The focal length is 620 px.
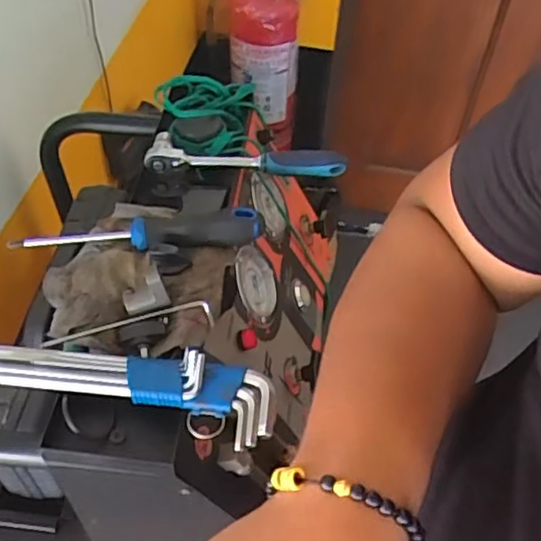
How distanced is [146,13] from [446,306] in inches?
40.97

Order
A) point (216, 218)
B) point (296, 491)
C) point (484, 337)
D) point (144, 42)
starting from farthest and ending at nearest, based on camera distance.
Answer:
point (144, 42) → point (216, 218) → point (484, 337) → point (296, 491)

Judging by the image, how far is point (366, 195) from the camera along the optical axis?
5.743 feet

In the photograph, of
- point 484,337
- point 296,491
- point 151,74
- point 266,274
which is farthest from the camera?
point 151,74

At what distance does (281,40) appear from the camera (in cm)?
133.8

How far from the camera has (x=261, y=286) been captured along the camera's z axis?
603 millimetres

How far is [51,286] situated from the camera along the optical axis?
503mm

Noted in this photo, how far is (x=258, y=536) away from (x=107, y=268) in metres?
0.300

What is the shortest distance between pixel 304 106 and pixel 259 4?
37.8cm

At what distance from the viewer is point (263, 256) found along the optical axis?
61.1 centimetres

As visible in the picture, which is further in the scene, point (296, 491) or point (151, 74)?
point (151, 74)

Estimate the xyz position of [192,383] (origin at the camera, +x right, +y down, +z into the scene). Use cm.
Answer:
(-5.3, 7.8, 42.2)

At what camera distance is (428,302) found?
341 mm

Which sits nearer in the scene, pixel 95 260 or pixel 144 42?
pixel 95 260

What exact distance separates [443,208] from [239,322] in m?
0.232

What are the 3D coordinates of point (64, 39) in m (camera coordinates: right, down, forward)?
(-0.314, -0.351, 0.973)

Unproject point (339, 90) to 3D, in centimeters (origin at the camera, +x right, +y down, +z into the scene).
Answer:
(18.6, -48.4, 170.0)

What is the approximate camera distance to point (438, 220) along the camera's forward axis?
0.377 meters

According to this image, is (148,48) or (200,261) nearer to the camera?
(200,261)

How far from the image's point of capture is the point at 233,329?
21.25 inches

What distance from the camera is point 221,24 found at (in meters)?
1.326

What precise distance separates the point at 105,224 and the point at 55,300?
75mm

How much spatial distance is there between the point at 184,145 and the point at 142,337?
222 millimetres
